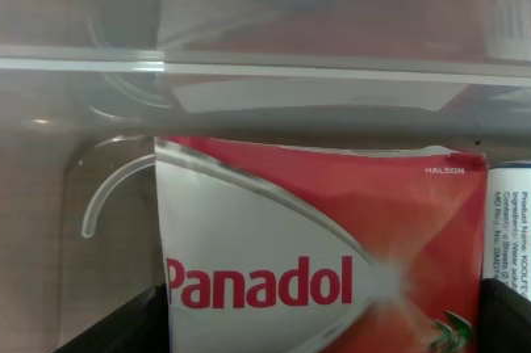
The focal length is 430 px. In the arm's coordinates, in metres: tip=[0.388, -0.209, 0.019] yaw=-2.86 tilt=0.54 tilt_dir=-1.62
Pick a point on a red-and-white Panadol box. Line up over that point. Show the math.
Red-and-white Panadol box: at (322, 238)
Spot straight below the gripper: (314, 304)
Offset right in the image ≈ -0.001 m
Offset up in the image ≈ 0.017 m
Image right, in the arm's axes = (cos(yaw), sin(yaw)) = (cos(-2.86), sin(-2.86)) = (-0.961, -0.278)
Image up, in the arm's axes = (-sin(yaw), cos(yaw)) = (0.278, -0.961)
Move = offset right × image right + offset up × image up = -0.001 × (-0.961, -0.278) + 0.017 × (0.278, -0.961) = (0.006, -0.016) m
New position = tip + move = (0.388, -0.209) + (0.006, -0.016) = (0.394, -0.225) m
Length of the move = √(0.006² + (-0.016)²) = 0.017 m
Lined up to begin with (within 0.02 m)? 0.017 < 0.02, so yes
